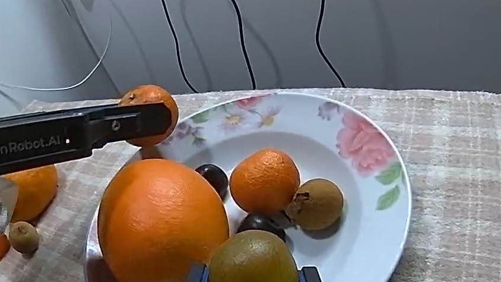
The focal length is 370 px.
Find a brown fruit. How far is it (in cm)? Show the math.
Pixel: (318, 196)
Edges: (303, 231), (332, 182)
Span in the image = √((332 − 303)² + (231 − 182)²) = 57 px
Real span ≈ 2.9 cm
Distance = focal length × real span ÷ span in the image = 370 × 2.9 ÷ 57 = 18.8 cm
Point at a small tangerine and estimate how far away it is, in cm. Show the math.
Pixel: (266, 180)
Edges: (240, 207), (290, 157)
Span in the image = √((290 − 240)² + (207 − 157)²) = 71 px
Real span ≈ 3.7 cm
Distance = focal length × real span ÷ span in the image = 370 × 3.7 ÷ 71 = 19.3 cm
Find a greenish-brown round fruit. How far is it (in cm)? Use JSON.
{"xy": [253, 281], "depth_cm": 10.5}
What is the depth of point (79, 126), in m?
0.13
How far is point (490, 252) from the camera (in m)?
0.15
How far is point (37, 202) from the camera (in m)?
0.27
